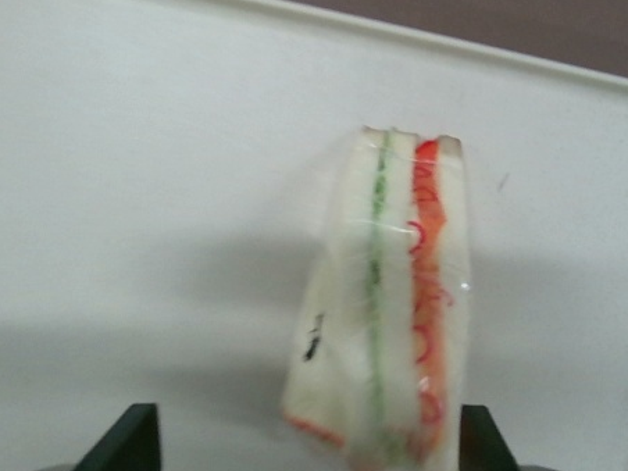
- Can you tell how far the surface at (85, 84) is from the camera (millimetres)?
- ~237 millimetres
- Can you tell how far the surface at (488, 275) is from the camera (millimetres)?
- ~254 millimetres
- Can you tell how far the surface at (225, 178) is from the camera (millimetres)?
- ~244 millimetres
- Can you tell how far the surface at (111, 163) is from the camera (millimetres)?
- ~241 millimetres
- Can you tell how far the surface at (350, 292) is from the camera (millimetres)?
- ~197 millimetres
